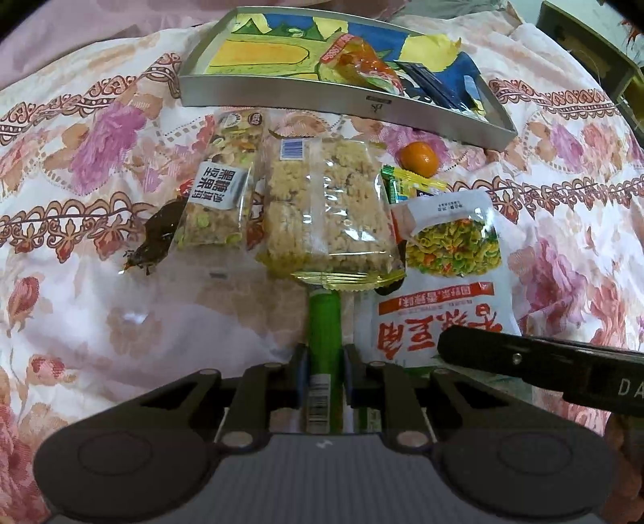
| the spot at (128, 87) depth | 0.184 meters |
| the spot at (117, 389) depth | 0.114 meters |
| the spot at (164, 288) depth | 0.150 meters |
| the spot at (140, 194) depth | 0.174 meters |
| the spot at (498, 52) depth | 0.324 meters |
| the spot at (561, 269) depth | 0.228 meters |
